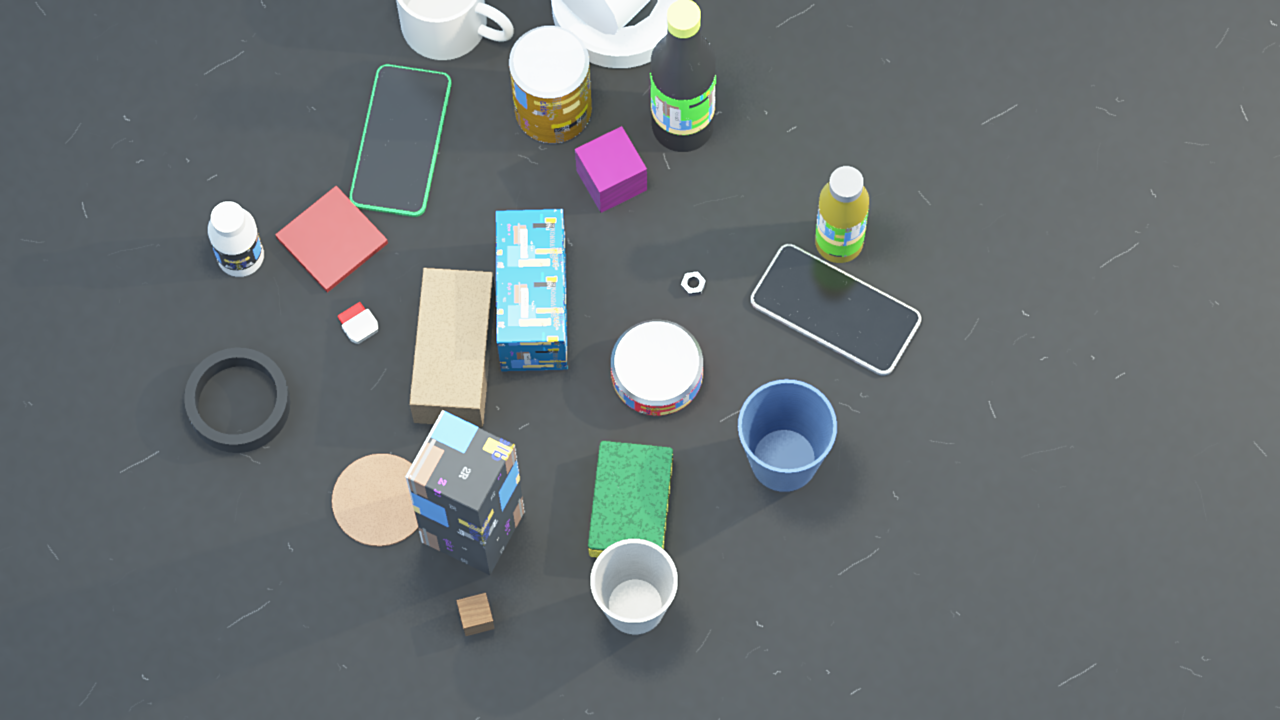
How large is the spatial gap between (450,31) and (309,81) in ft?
0.50

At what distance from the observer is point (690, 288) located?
9.777 feet

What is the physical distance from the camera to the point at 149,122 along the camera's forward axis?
305.7 centimetres

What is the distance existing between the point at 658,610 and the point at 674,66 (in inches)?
19.43

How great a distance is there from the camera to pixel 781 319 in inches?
116.97

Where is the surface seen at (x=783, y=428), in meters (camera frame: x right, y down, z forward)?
(0.132, 0.063, 2.933)

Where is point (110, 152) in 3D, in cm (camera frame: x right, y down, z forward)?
(-50.7, -19.9, 304.7)

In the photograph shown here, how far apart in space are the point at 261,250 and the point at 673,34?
45.4cm

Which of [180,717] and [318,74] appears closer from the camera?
[180,717]

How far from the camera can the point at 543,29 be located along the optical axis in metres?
2.96

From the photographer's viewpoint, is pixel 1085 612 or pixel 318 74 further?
pixel 318 74

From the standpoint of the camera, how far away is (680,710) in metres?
2.85

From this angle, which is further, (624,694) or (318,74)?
(318,74)

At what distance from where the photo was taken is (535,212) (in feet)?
9.64

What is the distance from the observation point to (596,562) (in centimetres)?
281.4

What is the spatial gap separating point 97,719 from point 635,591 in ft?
1.63

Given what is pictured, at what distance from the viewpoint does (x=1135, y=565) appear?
9.484ft
